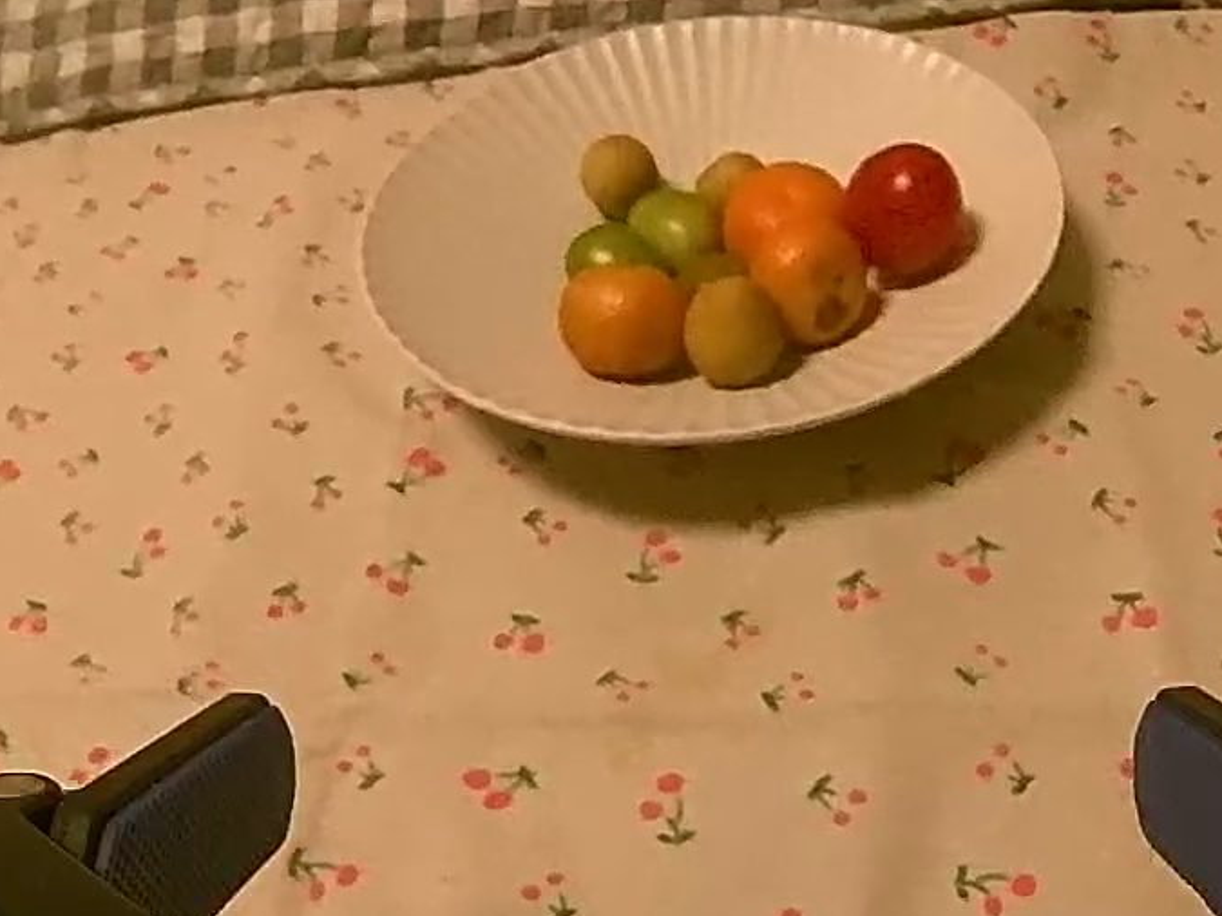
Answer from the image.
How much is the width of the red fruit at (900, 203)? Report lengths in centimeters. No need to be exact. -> around 3 cm
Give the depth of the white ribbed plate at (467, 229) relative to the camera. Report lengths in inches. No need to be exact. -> around 17 in
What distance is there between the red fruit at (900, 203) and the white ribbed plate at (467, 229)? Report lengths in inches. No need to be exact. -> around 5 in
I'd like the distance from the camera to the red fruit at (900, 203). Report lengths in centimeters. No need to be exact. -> around 38 cm
